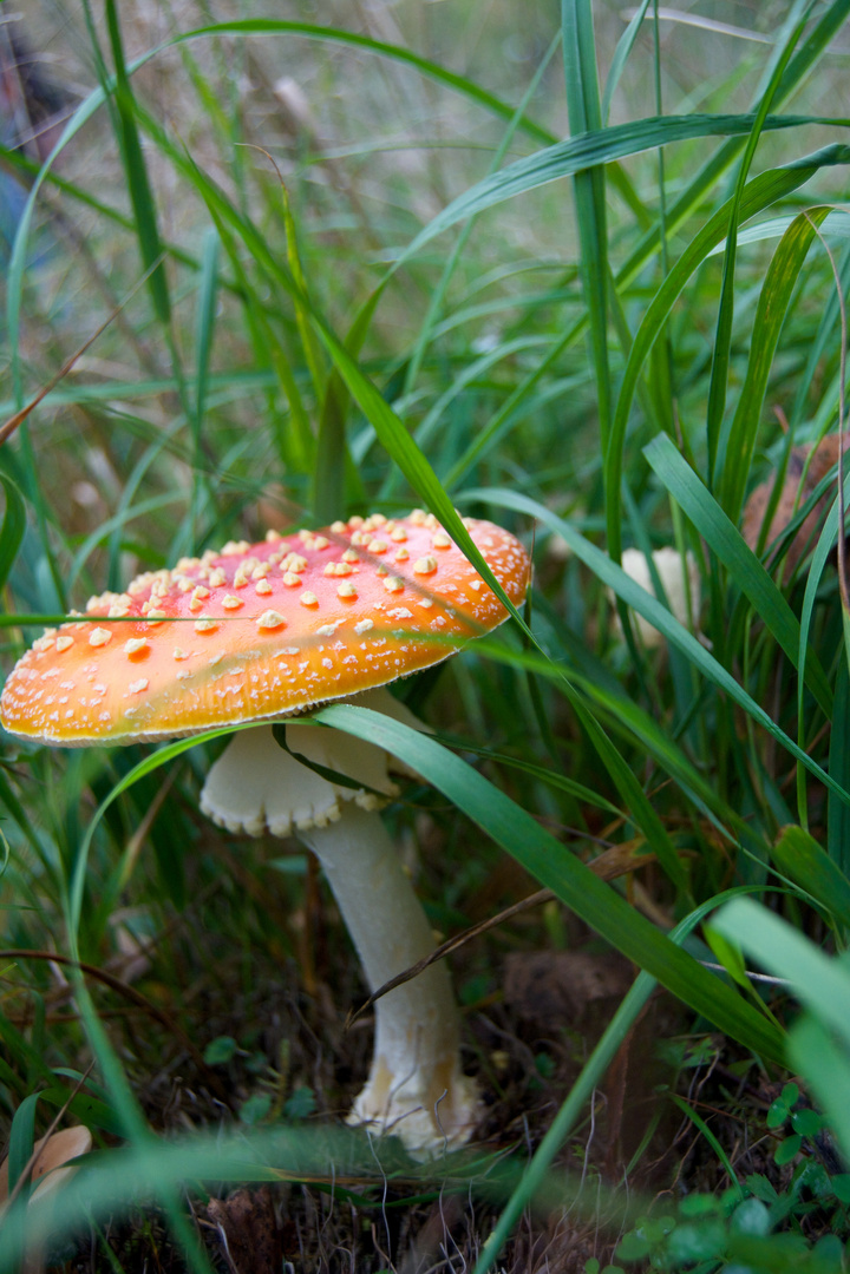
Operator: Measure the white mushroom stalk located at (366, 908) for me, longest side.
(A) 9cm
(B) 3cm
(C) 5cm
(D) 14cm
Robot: (D)
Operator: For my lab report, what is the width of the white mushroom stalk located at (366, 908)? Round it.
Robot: 2cm
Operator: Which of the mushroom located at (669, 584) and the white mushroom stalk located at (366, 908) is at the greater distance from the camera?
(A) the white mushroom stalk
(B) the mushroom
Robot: (B)
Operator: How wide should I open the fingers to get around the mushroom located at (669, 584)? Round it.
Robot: 4cm
